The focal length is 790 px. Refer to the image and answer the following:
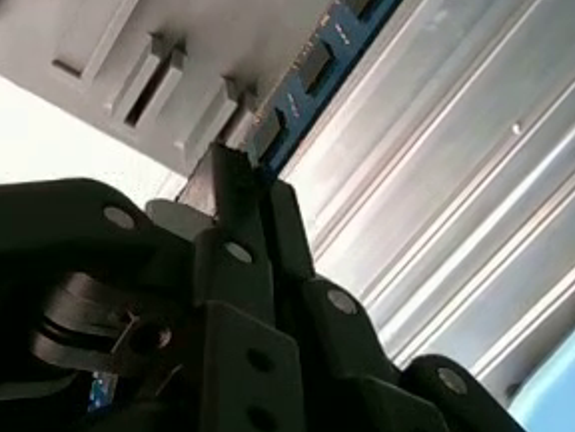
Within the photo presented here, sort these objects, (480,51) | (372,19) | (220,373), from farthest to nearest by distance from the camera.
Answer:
(480,51), (372,19), (220,373)

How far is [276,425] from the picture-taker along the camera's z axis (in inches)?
3.46

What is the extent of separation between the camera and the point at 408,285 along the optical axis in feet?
1.338

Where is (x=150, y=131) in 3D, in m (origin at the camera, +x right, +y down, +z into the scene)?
(-0.060, -0.037, 0.345)

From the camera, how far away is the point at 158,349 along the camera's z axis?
112 millimetres

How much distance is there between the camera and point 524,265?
409 mm

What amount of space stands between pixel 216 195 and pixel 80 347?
49 millimetres

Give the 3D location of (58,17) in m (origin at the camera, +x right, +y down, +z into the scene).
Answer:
(-0.093, -0.081, 0.317)

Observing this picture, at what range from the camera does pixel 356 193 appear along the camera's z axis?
14.93 inches

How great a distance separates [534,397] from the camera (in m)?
0.399

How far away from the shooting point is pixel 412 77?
35.5 centimetres

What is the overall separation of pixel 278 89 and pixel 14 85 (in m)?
0.195

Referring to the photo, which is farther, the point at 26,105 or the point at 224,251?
the point at 26,105

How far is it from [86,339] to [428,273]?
31.0cm

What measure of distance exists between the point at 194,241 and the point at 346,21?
6.1cm

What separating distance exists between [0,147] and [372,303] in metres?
0.198

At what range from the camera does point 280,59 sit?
0.339 m

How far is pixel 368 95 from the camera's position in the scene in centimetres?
35.6

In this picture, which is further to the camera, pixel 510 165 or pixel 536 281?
pixel 536 281

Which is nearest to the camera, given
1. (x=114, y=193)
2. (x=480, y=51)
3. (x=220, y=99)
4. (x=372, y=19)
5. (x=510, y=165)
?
(x=114, y=193)

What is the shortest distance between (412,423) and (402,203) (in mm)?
288

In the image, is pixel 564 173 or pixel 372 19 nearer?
pixel 372 19

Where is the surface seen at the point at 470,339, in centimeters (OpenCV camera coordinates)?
(9.5, 6.5, 42.8)
